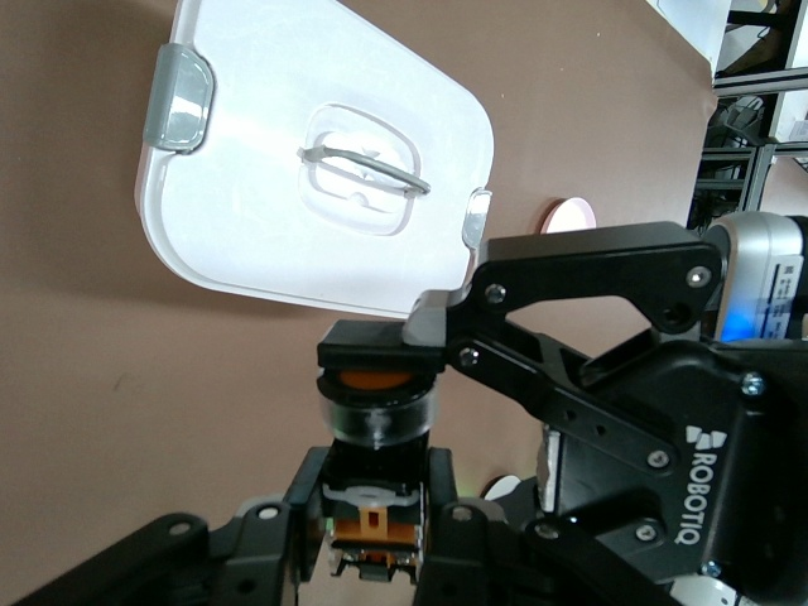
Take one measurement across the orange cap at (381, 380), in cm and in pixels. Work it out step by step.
Actual size: about 1.9 cm
Edges: (340, 379), (406, 382)
Size in the image = sqrt((406 - 340)^2 + (382 - 379)^2) = 66 px
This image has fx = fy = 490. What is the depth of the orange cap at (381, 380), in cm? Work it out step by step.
Distance = focal length * actual size / size in the image = 490 * 1.9 / 66 = 14.1 cm
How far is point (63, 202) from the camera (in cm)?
40.8
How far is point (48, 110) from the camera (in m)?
0.39
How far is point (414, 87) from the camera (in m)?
0.44
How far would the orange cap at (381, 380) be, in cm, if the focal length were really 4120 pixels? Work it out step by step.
Distance = focal length * actual size / size in the image = 4120 * 1.9 / 66 = 118.6 cm
